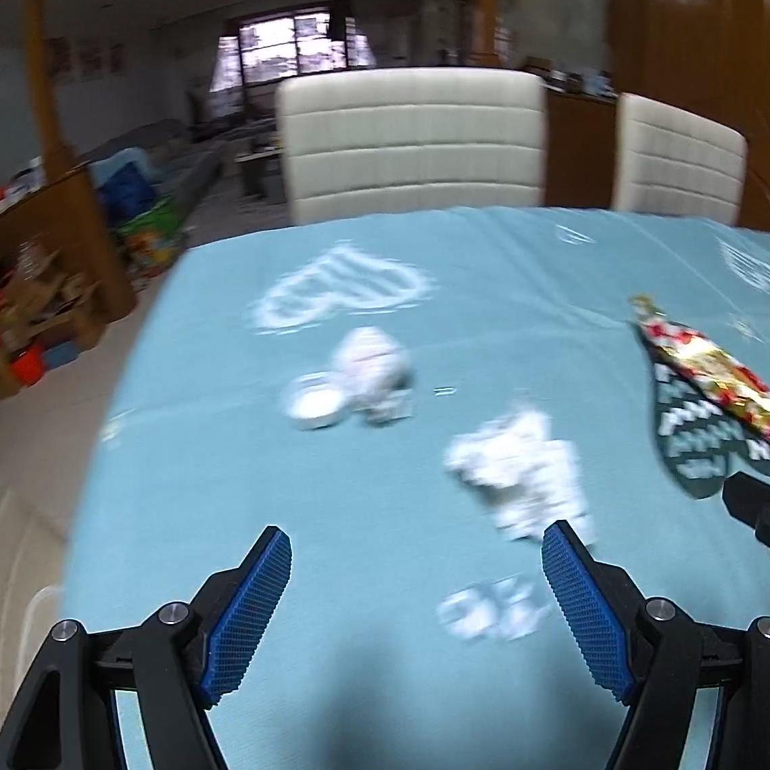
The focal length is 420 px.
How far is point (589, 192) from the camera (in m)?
1.779
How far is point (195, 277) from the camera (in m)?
0.403
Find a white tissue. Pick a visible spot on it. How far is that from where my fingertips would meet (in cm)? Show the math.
Where the fingertips would meet: at (416, 527), depth ≈ 13.1 cm
White tissue: at (526, 474), depth ≈ 19.3 cm
Forward = object depth - fingertip depth = 19.3 - 13.1 = 6.2 cm
Right of the fingertips ≈ 5.3 cm
Down from the fingertips ≈ -0.9 cm
Straight-line distance = √(forward² + right² + down²) = √(6.2² + 5.3² + (-0.9)²) = 8.2 cm
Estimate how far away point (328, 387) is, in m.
0.267
